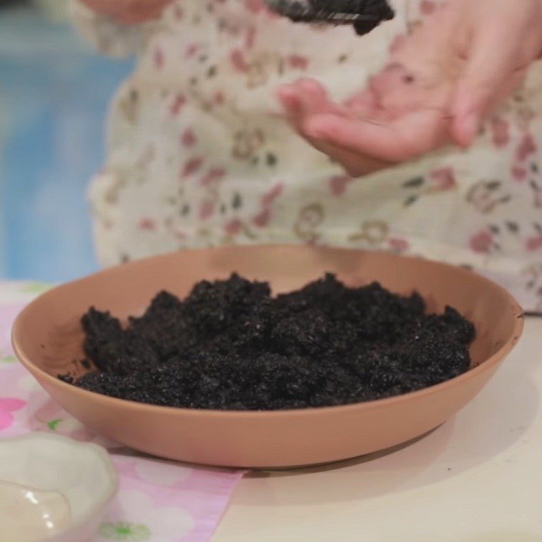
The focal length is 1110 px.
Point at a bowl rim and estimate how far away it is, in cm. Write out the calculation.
Position in the image: (292, 410)
Edge pixels: (19, 358), (519, 337)
Size in the image = √((519 − 19)² + (358 − 337)²) = 500 px
Physical size ≈ 23.4 cm
Depth = focal length × physical size ÷ size in the image = 1110 × 23.4 ÷ 500 = 51.9 cm
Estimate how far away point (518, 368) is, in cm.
63.7
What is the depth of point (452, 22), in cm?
64.3
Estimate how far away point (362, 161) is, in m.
0.606
